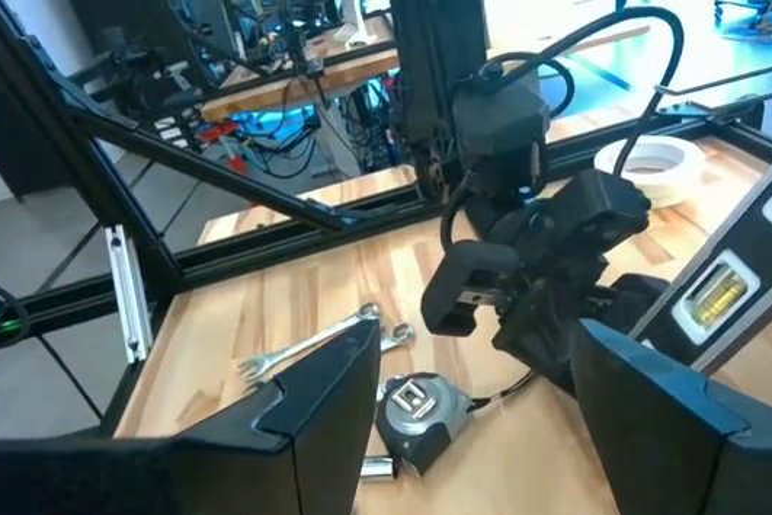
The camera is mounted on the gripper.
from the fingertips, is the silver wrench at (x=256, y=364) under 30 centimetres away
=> No.
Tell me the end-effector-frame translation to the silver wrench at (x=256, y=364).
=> Left 19.2 centimetres, down 19.7 centimetres and forward 28.7 centimetres.
